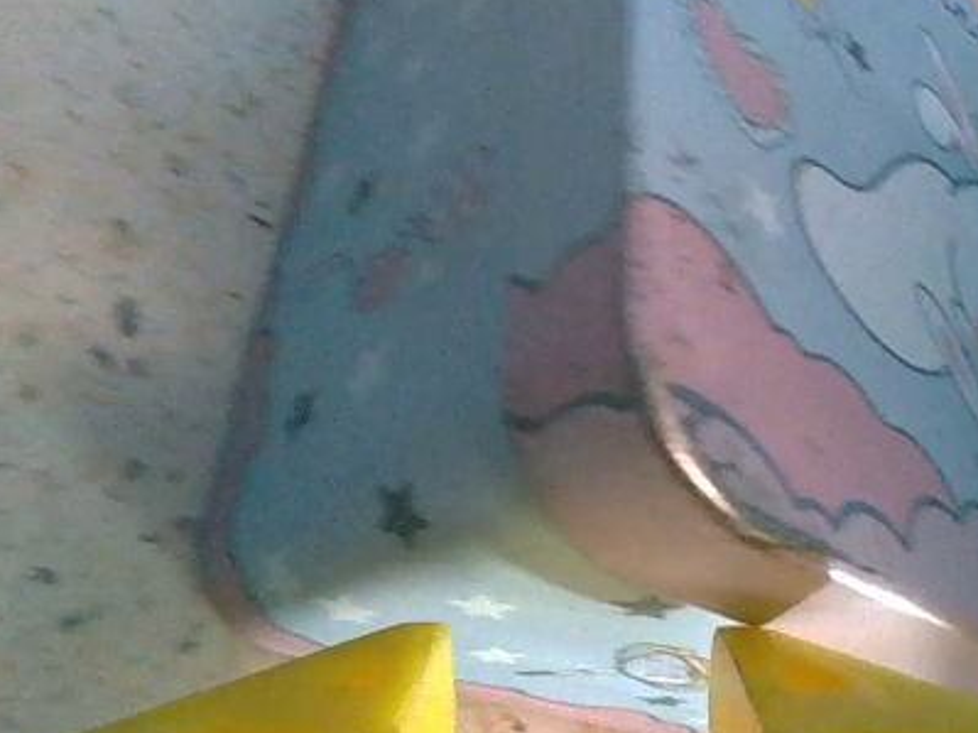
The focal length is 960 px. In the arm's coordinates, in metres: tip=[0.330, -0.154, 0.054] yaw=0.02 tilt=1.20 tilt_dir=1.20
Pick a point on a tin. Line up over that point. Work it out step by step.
Tin: pixel (523, 302)
Spot straight below the gripper: (581, 675)
Error right in the picture ≈ -0.022 m
Error up in the picture ≈ 0.026 m
Picture right, in the arm's axes = (cos(yaw), sin(yaw)) = (cos(0.02), sin(0.02)) = (1.000, 0.020)
Picture up, in the arm's axes = (-sin(yaw), cos(yaw)) = (-0.020, 1.000)
Move = error right × picture right + error up × picture up = -0.022 × (1.000, 0.020) + 0.026 × (-0.020, 1.000) = (-0.023, 0.026) m
Target = tip + move = (0.330, -0.154) + (-0.023, 0.026) = (0.307, -0.128) m
Length of the move = √((-0.023)² + 0.026²) = 0.035 m
Lined up already (within 0.02 m)? 0.035 ≥ 0.02, so no
